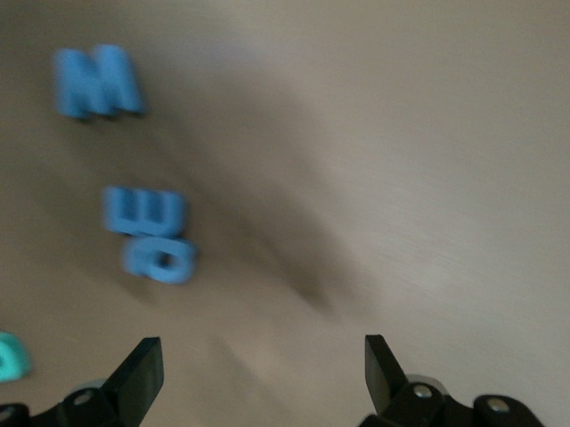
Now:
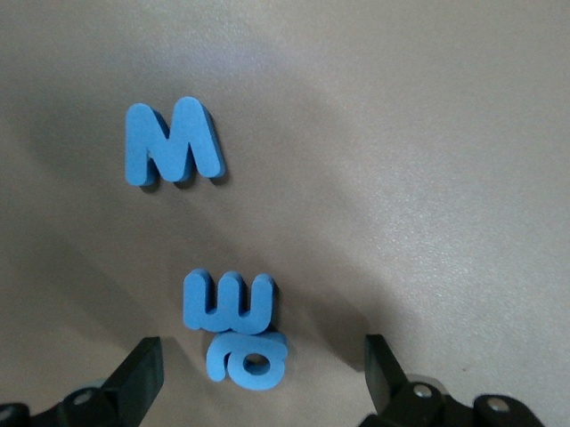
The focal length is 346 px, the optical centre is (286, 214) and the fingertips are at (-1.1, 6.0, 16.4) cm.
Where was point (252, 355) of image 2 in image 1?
[163, 254]
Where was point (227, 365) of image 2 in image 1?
[140, 260]
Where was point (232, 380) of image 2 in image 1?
[145, 272]
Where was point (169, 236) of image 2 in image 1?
[93, 154]
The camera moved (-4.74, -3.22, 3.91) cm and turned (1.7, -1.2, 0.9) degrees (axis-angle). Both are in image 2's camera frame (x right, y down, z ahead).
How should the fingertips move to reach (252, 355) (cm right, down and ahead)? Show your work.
In image 1: (163, 254)
Lens distortion: small
With the camera's turn undone = (163, 254) rotated by (-1.7, 1.2, -0.9) degrees = (171, 266)
Shift in y = 266 - 355 = -89 px
Pixels from centre = 266 - 214 = 52 px
Depth = (focal length * move down - pixels from centre * move ahead) / shift = (346 * (-3.22) - 52 * 3.91) / (-89) = (-1114.12 - 203.32) / (-89) = -1317.44 / (-89) = 14.8 cm
Right of the camera = (x - centre x) * depth / focal length = (252 - 286) * 14.8 / 346 = -1.5 cm
Down from the camera = (y - centre y) * depth / focal length = (355 - 214) * 14.8 / 346 = 6.0 cm
From the fingertips = (right, down, depth) - fingertips = (-1.5, 6.0, 14.8) - (-1.1, 6.0, 16.4) = (-0.4, 0.0, -1.6) cm
Would closing now pinch that exact spot? yes
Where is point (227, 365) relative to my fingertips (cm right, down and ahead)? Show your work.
In image 1: (140, 260)
Lens distortion: small
With the camera's turn undone = (140, 260) rotated by (-1.7, 1.2, -0.9) degrees = (149, 272)
Shift in y = 272 - 365 = -93 px
Pixels from centre = 272 - 214 = 58 px
Depth = (focal length * move down - pixels from centre * move ahead) / shift = (346 * (-3.22) - 58 * 3.91) / (-93) = (-1114.12 - 226.78) / (-93) = -1340.9 / (-93) = 14.4 cm
Right of the camera = (x - centre x) * depth / focal length = (227 - 286) * 14.4 / 346 = -2.5 cm
Down from the camera = (y - centre y) * depth / focal length = (365 - 214) * 14.4 / 346 = 6.3 cm
From the fingertips = (right, down, depth) - fingertips = (-2.5, 6.3, 14.4) - (-1.1, 6.0, 16.4) = (-1.4, 0.3, -2.0) cm
Would closing now pinch that exact spot? yes
